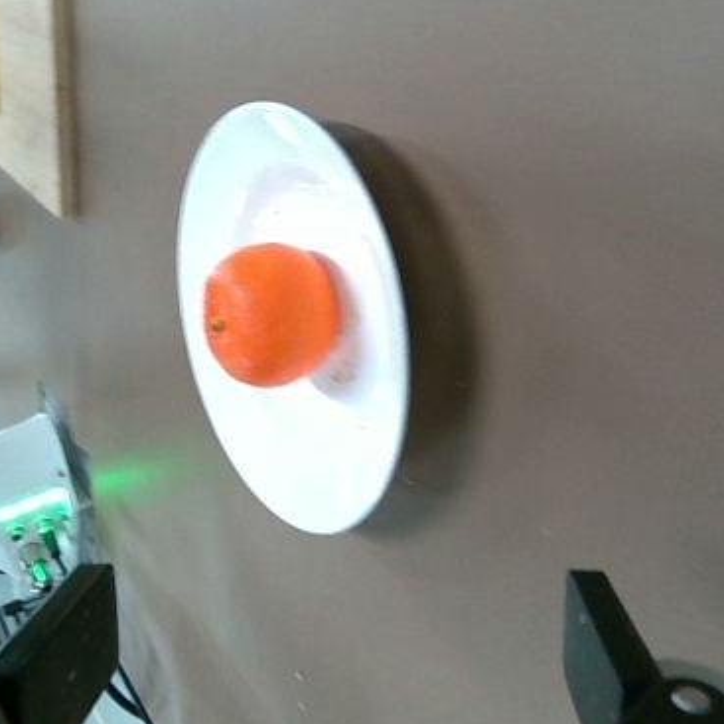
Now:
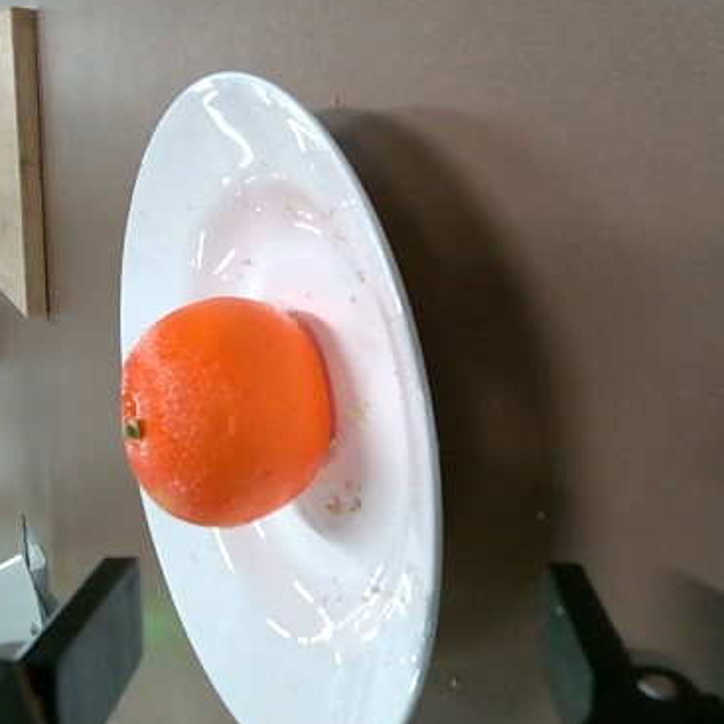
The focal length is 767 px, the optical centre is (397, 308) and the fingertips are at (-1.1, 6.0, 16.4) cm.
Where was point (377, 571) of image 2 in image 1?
[363, 416]
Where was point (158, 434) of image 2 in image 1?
[234, 331]
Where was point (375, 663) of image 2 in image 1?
[360, 470]
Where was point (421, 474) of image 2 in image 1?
[397, 361]
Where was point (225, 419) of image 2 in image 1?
[278, 323]
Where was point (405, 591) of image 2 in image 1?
[382, 429]
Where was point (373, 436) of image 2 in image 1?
[366, 336]
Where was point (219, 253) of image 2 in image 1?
[258, 205]
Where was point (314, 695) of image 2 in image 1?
[318, 488]
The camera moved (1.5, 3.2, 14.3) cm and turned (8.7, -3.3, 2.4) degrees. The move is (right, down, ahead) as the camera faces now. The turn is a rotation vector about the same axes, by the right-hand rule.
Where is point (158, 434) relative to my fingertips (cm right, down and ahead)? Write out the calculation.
In image 1: (234, 331)
Lens distortion: small
Corrected for the turn = (234, 331) rotated by (-8.7, 3.3, -2.4) degrees = (281, 454)
Parallax in x = 281 - 158 = 123 px
Pixels from centre = 281 - 397 = -116 px
Depth = (focal length × move right - pixels from centre × move ahead) / parallax = (767 × 1.5 - (-116) × 14.3) / 123 = (1150.5 - (-1658.8)) / 123 = 2809.3 / 123 = 22.8 cm
Right of the camera = (x - centre x) × depth / focal length = (158 - 397) × 22.8 / 767 = -7.1 cm
Down from the camera = (y - centre y) × depth / focal length = (434 - 308) × 22.8 / 767 = 3.7 cm
From the fingertips = (right, down, depth) - fingertips = (-7.1, 3.7, 22.8) - (-1.1, 6.0, 16.4) = (-6.0, -2.3, 6.4) cm
Would the fingertips close on that exact spot? no
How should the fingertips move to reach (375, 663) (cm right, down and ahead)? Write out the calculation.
In image 1: (360, 470)
Lens distortion: too large to triangulate
Estimated depth ≈ 21.4 cm
Right of the camera = (x - centre x) × depth / focal length = (375 - 397) × 21.4 / 767 = -0.6 cm
Down from the camera = (y - centre y) × depth / focal length = (663 - 308) × 21.4 / 767 = 9.9 cm
From the fingertips = (right, down, depth) - fingertips = (-0.6, 9.9, 21.4) - (-1.1, 6.0, 16.4) = (0.5, 3.9, 5.0) cm
Would the fingertips close on that exact spot? no
